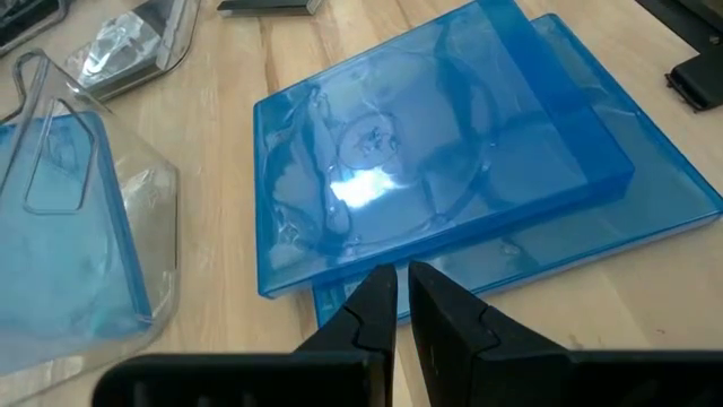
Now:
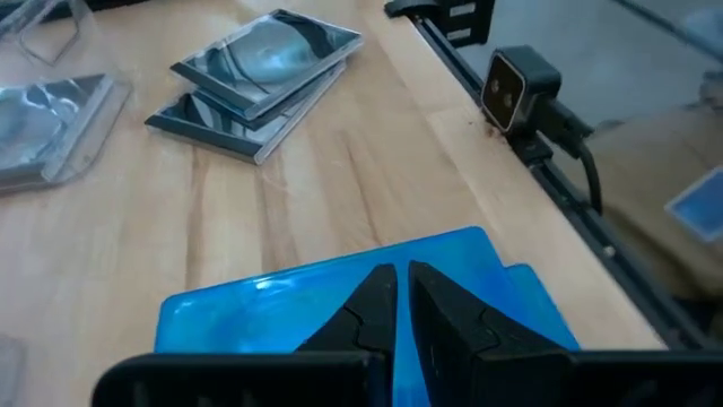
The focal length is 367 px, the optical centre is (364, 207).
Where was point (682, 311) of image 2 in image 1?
out of view
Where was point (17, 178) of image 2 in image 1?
[142, 74]
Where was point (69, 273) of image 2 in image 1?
[191, 121]
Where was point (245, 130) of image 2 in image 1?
out of view
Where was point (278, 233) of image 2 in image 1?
[334, 56]
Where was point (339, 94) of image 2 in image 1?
out of view
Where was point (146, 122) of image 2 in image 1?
[218, 9]
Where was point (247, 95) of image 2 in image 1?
out of view
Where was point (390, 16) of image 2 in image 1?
out of view
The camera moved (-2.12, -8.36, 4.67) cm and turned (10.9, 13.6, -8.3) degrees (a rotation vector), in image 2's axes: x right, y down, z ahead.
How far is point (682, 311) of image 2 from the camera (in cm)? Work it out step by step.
Match in image 1: out of view, so can't triangulate
Depth ≈ 18.0 cm
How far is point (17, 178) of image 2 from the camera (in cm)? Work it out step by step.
Match in image 1: (142, 74)
Lens distortion: small
Without the rotation = (142, 74) rotated by (-10.9, -13.6, 8.3) degrees = (42, 91)
Disparity in y = 91 - 178 = -87 px
Pixels from centre = 91 - 207 = -116 px
Depth = (focal length · move down - pixels from centre · move ahead) / disparity = (367 · (-8.36) - (-116) · 4.67) / (-87) = (-3068.12 - (-541.72)) / (-87) = -2526.4 / (-87) = 29.0 cm
